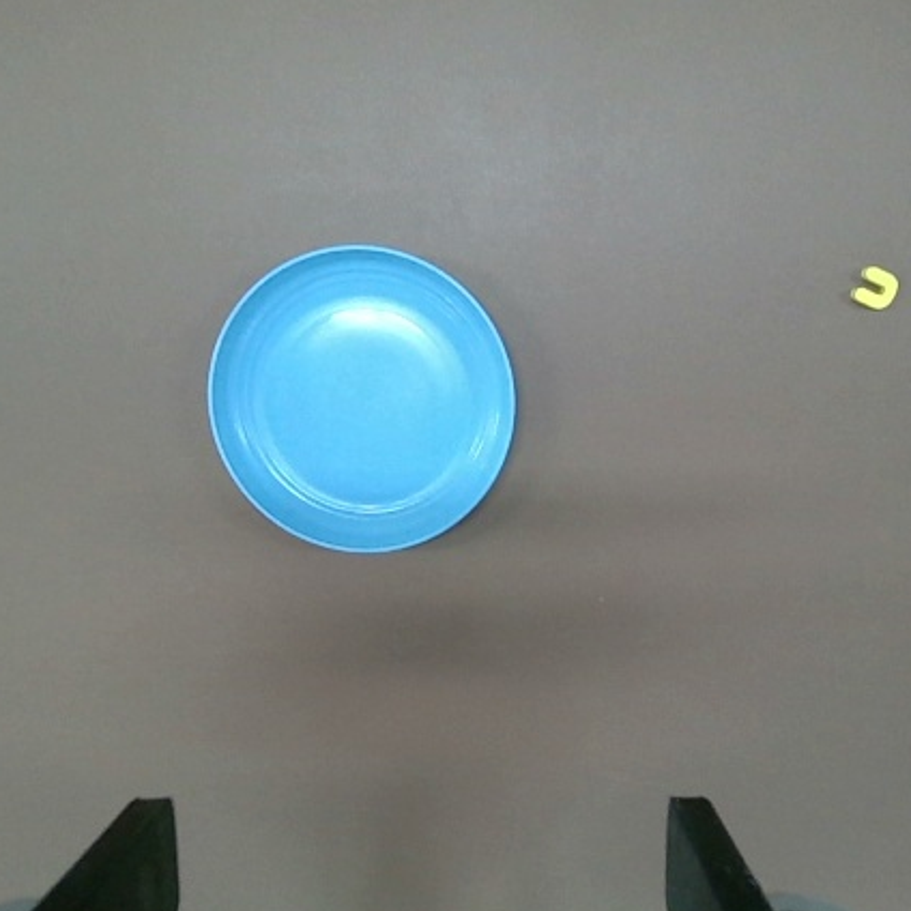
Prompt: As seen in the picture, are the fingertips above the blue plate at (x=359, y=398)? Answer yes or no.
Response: No.

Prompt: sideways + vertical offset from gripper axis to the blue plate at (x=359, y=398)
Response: Left by 2.7 inches, then up by 3.8 inches.

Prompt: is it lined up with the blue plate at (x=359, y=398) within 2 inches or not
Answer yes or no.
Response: No.

